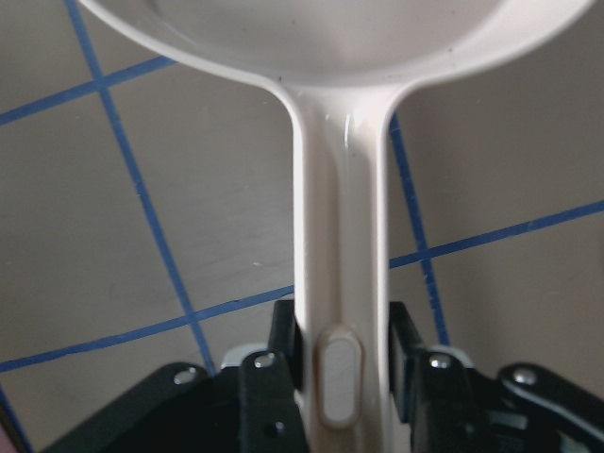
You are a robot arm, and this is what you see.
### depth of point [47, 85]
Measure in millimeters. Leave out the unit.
392

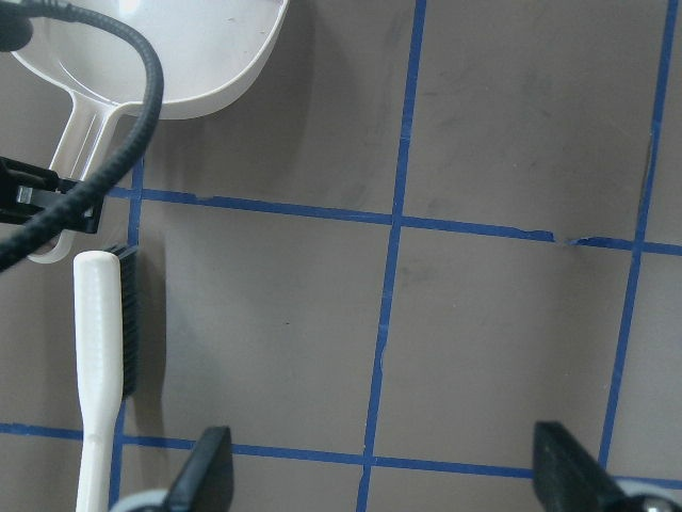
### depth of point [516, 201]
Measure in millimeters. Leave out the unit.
468

